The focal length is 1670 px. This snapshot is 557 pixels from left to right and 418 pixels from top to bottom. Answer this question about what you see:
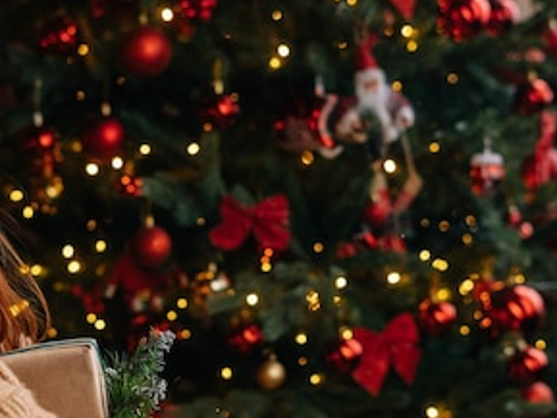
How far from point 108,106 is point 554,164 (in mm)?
912

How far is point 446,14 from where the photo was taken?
279 centimetres

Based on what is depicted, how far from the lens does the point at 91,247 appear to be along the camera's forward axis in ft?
9.18

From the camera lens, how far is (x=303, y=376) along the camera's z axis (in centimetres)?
278

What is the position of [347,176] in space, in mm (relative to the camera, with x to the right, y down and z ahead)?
(116, -55, 2811)

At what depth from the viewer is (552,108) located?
3287 millimetres

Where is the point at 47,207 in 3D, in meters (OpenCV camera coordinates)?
(-0.39, 0.00, 2.77)

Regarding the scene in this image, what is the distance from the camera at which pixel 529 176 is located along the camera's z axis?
10.1 feet

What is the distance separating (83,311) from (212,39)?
0.49 metres

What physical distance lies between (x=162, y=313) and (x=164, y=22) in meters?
0.48

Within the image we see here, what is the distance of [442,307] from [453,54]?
453mm

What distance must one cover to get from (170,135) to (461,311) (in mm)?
587

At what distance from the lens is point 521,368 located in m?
2.84

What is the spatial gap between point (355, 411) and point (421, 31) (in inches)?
26.1

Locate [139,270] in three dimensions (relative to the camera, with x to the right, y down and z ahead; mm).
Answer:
(-224, 99, 2681)

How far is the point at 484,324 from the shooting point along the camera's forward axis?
2.80 m

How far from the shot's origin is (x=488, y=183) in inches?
111

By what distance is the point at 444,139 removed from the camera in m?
2.84
